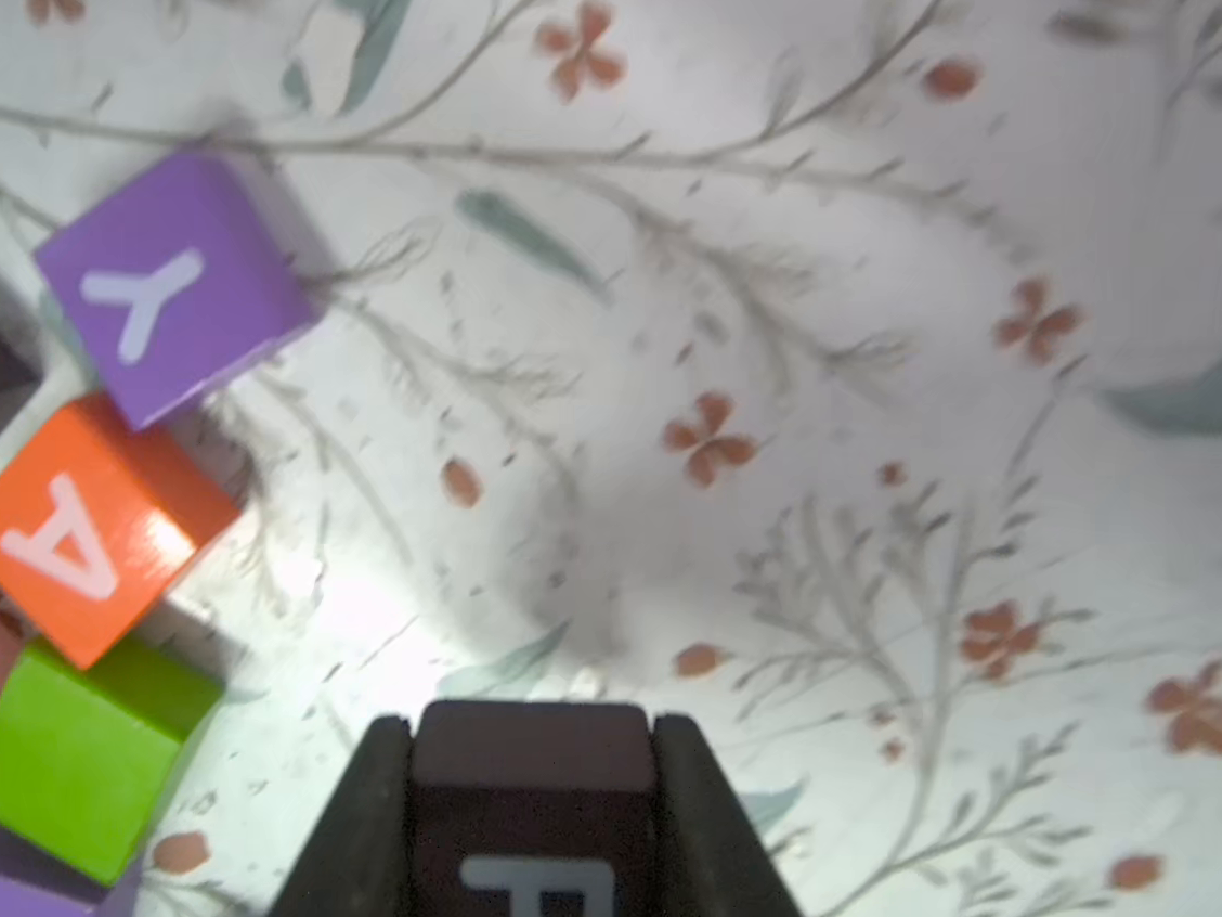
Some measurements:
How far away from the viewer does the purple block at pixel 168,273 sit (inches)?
4.3 in, roughly.
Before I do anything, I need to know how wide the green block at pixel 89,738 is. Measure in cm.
It's about 3.1 cm across.
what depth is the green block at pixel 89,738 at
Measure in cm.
That's 11.7 cm.
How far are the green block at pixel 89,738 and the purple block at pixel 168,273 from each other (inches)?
Somewhere around 2.8 in.
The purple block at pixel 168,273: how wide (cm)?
Probably around 3.2 cm.
